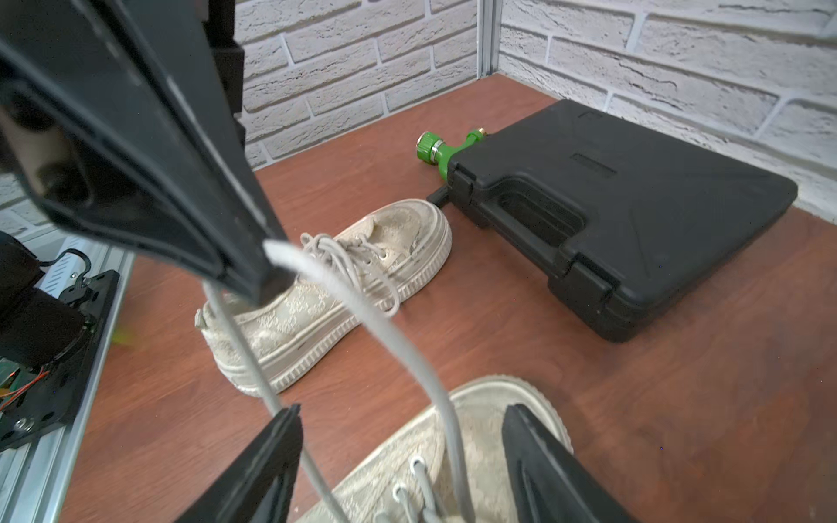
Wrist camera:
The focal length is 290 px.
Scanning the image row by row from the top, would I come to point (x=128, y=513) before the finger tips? No.
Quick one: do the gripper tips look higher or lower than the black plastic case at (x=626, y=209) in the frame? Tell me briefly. The gripper tips are lower in the frame.
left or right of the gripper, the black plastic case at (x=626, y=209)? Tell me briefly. Right, I think.
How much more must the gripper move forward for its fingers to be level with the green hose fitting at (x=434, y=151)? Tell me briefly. About 376 millimeters along the axis.
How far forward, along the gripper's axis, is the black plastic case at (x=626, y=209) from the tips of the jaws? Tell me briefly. 167 millimeters.
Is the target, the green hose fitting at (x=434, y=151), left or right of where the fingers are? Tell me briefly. Right for the green hose fitting at (x=434, y=151).
